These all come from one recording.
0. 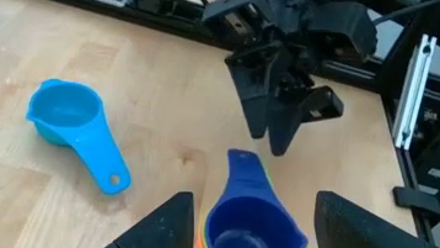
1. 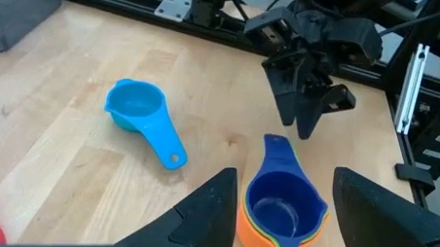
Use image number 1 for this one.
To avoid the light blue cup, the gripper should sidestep right.
